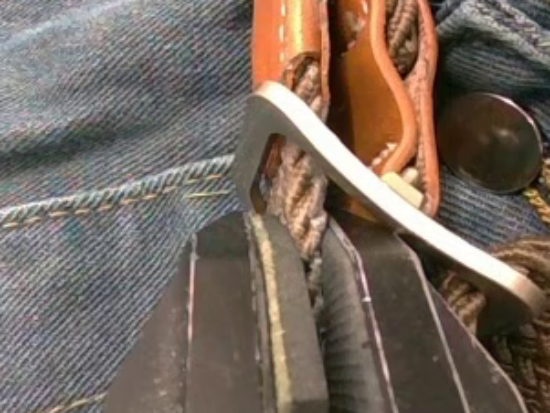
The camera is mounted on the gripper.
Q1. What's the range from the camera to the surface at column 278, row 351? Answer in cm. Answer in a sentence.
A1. The surface at column 278, row 351 sits about 6.6 cm away.

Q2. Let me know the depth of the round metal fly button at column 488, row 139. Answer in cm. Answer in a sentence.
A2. It's about 9.7 cm away.

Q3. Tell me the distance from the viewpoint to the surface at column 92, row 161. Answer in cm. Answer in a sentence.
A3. I'd estimate 12.8 cm.

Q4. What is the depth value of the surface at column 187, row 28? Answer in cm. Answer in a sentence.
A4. The surface at column 187, row 28 sits about 12.9 cm away.

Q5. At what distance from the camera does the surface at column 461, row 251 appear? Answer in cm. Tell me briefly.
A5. 7.8 cm.

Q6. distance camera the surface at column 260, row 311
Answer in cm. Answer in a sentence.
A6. That's 6.9 cm.

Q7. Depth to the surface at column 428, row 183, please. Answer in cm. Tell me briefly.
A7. Looks like 8.3 cm.

